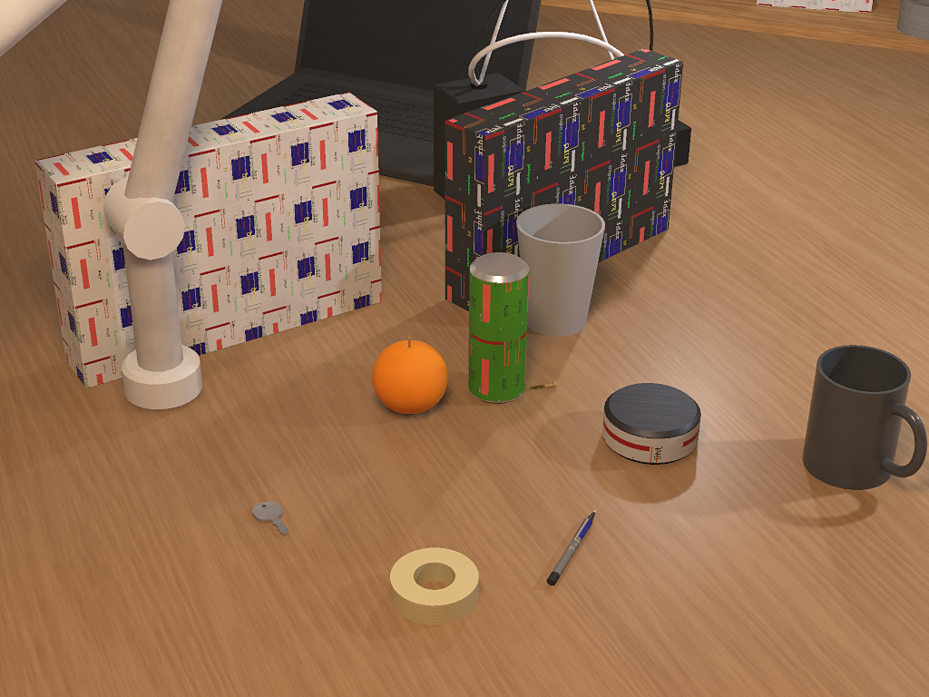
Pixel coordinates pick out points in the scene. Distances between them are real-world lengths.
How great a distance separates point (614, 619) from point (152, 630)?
346 millimetres

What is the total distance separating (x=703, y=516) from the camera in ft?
4.03

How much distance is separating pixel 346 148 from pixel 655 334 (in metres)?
0.36

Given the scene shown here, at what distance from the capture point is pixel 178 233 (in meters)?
1.28

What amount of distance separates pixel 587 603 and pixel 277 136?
1.737 ft

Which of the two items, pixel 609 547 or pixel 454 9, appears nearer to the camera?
pixel 609 547

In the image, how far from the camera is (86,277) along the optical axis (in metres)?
1.33

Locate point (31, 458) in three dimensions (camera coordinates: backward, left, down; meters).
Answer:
(-1.289, 0.377, 0.096)

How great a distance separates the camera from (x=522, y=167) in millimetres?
1452

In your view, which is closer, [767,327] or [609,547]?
[609,547]

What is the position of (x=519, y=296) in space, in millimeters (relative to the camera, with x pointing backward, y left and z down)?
(-1312, -49, -46)

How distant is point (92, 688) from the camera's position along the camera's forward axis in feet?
3.45

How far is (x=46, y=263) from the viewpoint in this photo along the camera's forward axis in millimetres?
1593

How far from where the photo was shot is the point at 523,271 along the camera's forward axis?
1.31m

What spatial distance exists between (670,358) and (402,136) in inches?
22.75

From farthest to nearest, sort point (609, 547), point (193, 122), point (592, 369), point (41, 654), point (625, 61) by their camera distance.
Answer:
point (193, 122) → point (625, 61) → point (592, 369) → point (609, 547) → point (41, 654)

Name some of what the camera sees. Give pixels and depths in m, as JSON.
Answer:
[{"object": "pen", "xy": [571, 550], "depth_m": 1.177}]

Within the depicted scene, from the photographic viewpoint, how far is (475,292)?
131.4 centimetres
